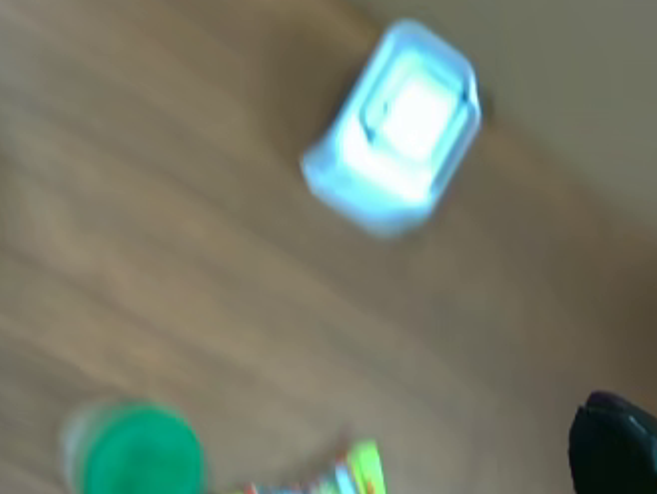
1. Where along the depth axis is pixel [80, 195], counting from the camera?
Pixel [80, 195] is at a depth of 42.9 cm.
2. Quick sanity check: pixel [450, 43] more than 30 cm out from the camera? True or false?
true
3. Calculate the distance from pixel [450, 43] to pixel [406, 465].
The distance of pixel [450, 43] from pixel [406, 465] is about 35.1 cm.
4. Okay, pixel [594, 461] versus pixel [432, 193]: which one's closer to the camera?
Of pixel [432, 193] and pixel [594, 461], the one nearer the lens is pixel [594, 461].
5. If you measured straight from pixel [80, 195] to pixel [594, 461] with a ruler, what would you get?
A straight line from pixel [80, 195] to pixel [594, 461] would be 39.8 cm long.
